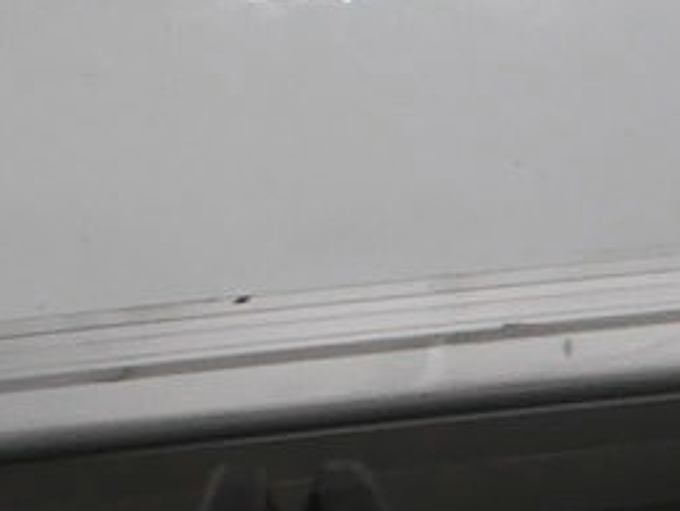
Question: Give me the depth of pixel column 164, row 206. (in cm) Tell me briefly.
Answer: 20.7cm from the camera.

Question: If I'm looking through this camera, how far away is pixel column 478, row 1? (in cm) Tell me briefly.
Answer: Looks like 22.0cm.

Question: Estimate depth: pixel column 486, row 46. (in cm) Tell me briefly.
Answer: It's about 21.8cm away.

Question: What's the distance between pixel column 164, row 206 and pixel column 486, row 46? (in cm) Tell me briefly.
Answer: It comes to 6.1cm.

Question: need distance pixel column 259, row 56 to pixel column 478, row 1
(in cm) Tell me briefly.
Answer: Around 3.9cm, point to point.

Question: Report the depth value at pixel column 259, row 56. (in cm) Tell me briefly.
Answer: That's 21.4cm.

